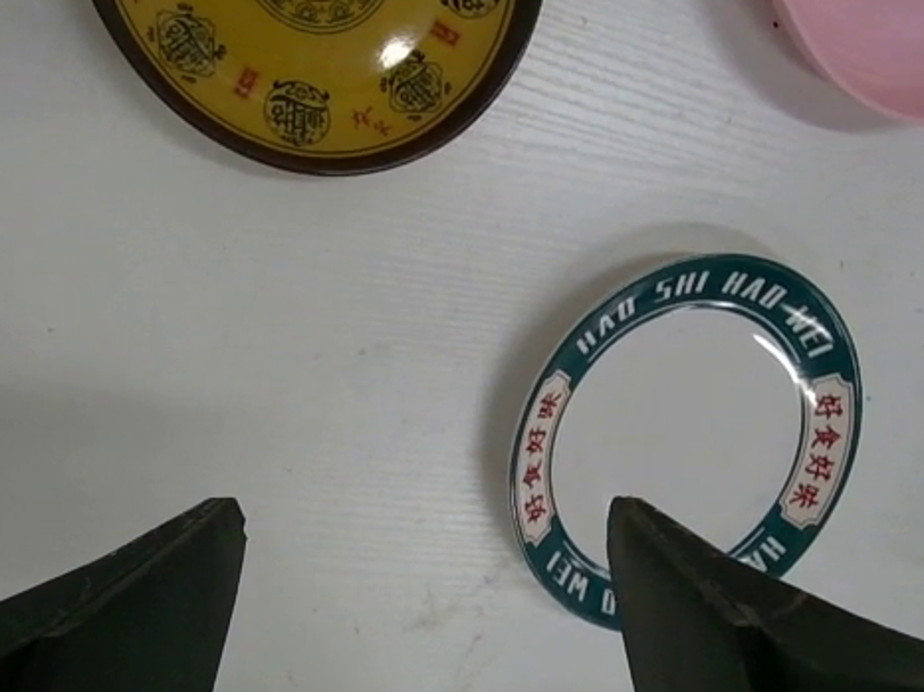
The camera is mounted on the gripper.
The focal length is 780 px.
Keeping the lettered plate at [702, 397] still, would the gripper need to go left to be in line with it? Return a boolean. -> False
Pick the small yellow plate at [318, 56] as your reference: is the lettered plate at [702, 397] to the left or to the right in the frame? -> Right
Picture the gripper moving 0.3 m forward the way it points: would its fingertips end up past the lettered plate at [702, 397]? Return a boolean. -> True
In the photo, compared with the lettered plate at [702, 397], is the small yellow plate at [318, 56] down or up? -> Up
